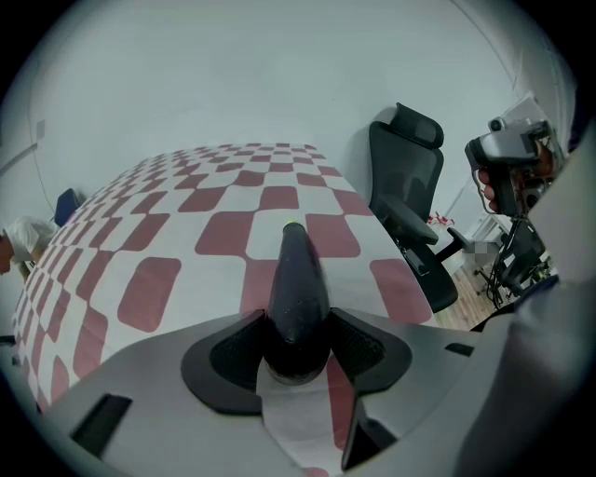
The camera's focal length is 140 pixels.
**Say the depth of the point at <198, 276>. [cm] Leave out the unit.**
12.3

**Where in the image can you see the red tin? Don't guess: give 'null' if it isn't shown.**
null

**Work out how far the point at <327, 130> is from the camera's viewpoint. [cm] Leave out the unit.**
59.2

